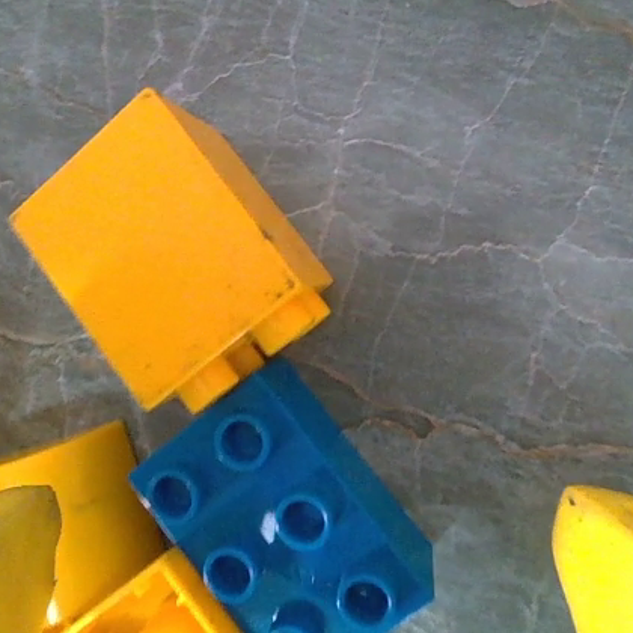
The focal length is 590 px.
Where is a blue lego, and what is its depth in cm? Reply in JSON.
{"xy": [272, 502], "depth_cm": 9.8}
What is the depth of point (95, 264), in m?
0.09
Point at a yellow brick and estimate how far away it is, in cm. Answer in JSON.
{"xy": [157, 234], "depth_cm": 8.8}
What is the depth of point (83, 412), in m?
0.13
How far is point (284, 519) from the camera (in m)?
0.10
